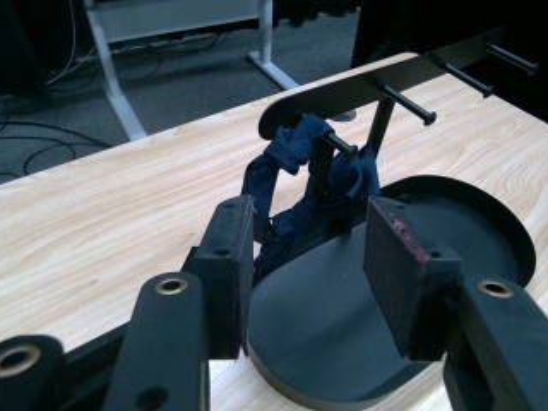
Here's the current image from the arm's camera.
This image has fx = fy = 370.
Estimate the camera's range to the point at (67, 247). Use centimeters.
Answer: Close to 35.9 cm.
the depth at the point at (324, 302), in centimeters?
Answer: Roughly 33.1 cm from the viewpoint.
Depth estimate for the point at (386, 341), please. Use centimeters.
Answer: Approximately 30.9 cm.
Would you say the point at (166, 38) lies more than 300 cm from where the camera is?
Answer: No.
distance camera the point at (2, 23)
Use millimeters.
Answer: Roughly 1190 mm from the viewpoint.
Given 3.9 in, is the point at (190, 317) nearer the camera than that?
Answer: Yes.
